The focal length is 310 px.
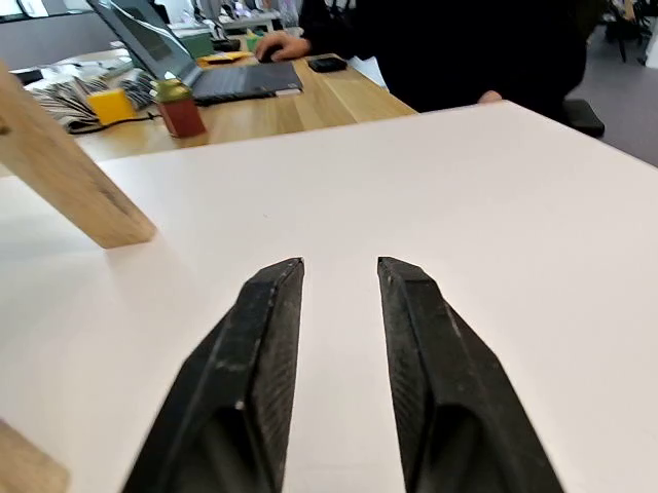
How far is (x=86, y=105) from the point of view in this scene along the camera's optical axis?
0.565 meters

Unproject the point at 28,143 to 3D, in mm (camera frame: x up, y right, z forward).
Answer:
(66, -180, 181)

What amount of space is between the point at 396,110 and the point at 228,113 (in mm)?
280

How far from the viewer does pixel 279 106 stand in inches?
21.47

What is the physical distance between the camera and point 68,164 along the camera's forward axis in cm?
19.3

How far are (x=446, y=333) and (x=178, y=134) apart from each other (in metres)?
0.503

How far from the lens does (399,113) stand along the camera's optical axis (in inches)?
18.68

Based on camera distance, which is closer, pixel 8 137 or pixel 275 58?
pixel 8 137

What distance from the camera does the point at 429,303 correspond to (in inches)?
2.66

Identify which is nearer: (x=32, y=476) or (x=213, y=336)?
(x=213, y=336)

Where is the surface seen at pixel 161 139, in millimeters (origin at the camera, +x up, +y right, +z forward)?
(171, -254, 457)

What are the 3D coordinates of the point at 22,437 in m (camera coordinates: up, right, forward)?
(-0.075, -0.130, 0.126)

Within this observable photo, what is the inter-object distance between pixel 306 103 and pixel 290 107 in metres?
0.032

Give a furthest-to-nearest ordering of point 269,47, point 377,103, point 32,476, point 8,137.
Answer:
point 269,47, point 377,103, point 8,137, point 32,476

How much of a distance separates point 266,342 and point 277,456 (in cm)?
2.5

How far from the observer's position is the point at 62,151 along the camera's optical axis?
0.619 feet

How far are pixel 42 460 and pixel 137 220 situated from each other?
6.16 inches

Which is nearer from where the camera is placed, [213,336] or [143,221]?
[213,336]

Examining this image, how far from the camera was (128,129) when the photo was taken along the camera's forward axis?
50.5 centimetres

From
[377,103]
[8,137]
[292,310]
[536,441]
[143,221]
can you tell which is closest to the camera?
[536,441]

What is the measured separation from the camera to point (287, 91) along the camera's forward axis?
0.609 metres

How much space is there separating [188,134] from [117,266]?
0.319 meters

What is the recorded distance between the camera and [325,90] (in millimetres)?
610
